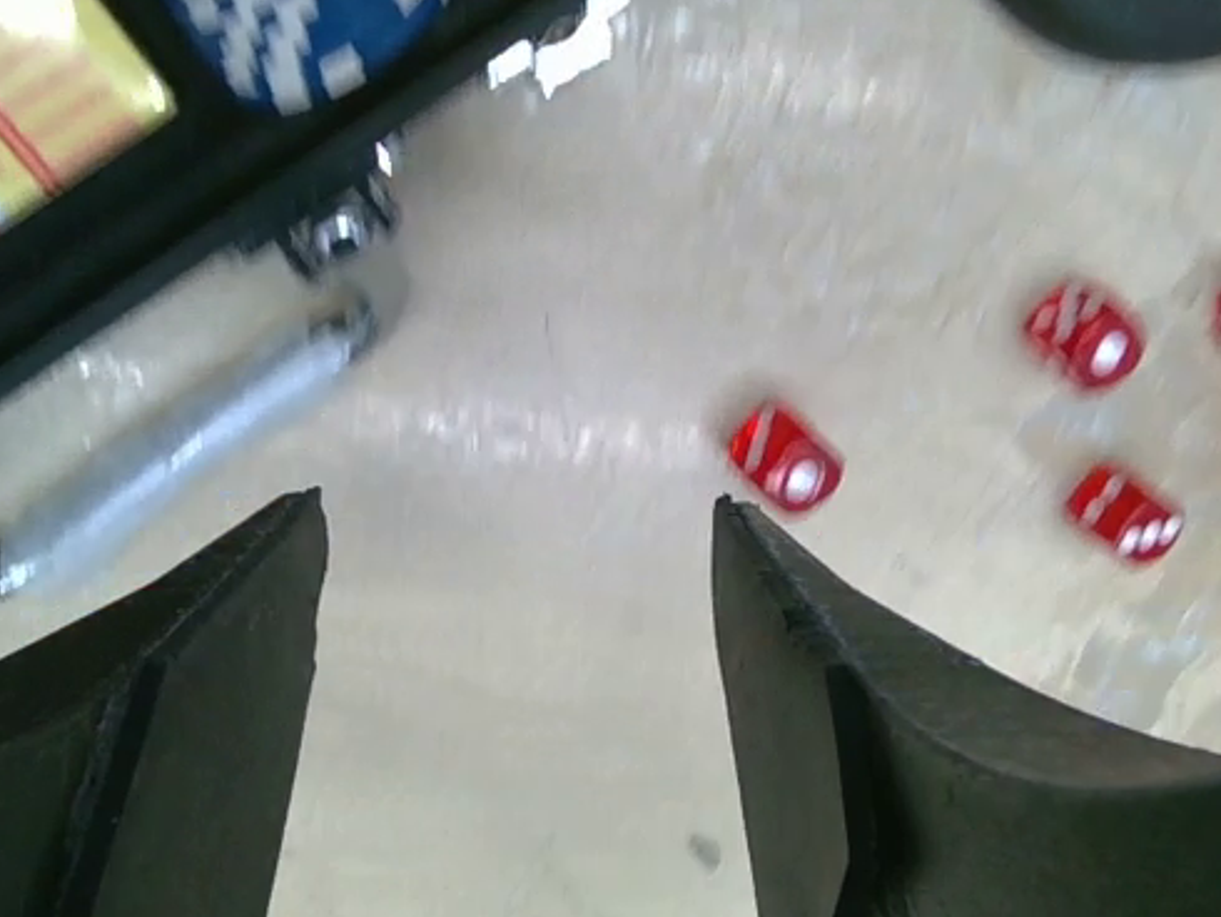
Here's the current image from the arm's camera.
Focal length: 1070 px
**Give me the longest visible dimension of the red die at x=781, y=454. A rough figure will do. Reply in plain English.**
Measured end to end, the red die at x=781, y=454 is approximately 2 cm.

